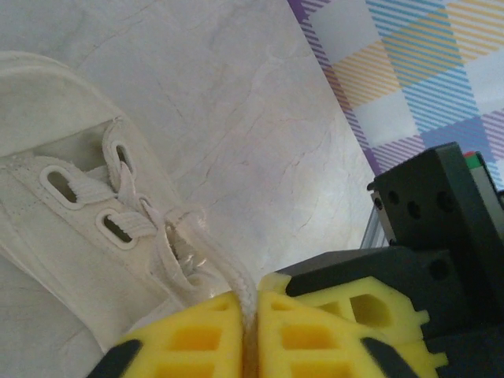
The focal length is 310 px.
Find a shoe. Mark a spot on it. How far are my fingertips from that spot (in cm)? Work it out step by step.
Where the fingertips would meet: at (250, 307), depth ~ 9.3 cm
Shoe: at (97, 224), depth ~ 14.8 cm
Ahead = object depth - fingertip depth = 14.8 - 9.3 = 5.5 cm
Right of the fingertips ~ -7.3 cm
Down from the fingertips ~ -1.8 cm
Straight-line distance = sqrt(ahead**2 + right**2 + down**2) = sqrt(5.5**2 + (-7.3)**2 + (-1.8)**2) = 9.3 cm
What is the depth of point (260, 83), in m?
0.356
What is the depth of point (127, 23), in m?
0.245
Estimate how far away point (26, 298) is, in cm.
16.6
